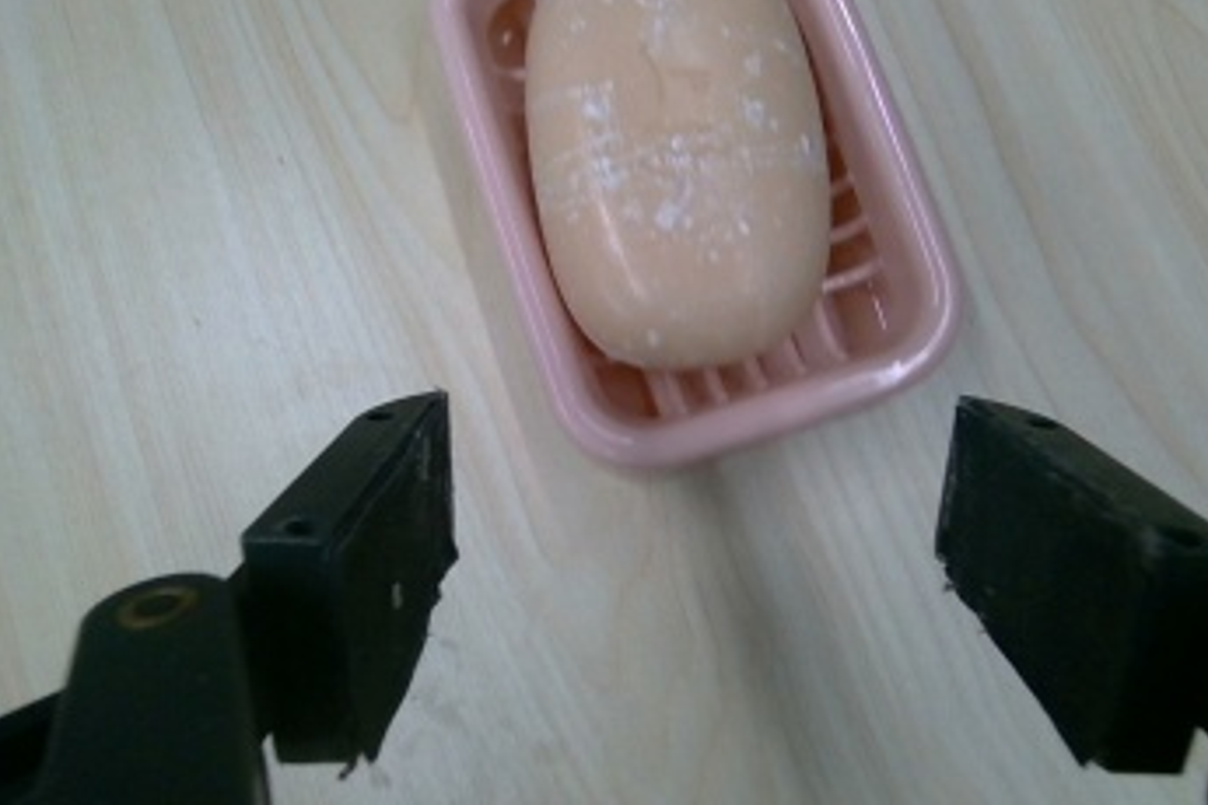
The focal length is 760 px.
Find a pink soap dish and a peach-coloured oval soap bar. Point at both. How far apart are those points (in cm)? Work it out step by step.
Pink soap dish: at (646, 418), depth ≈ 15.4 cm
Peach-coloured oval soap bar: at (670, 103), depth ≈ 14.4 cm
Gap in the image plane ≈ 6.0 cm
Depth gap = 15.4 - 14.4 = 1.0 cm
Straight-line distance = √(gap in the image plane² + depth gap²) = √(6.0² + 1.0²) = 6.1 cm
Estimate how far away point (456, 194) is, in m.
0.190
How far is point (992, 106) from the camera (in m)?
0.188
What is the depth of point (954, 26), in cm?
19.1
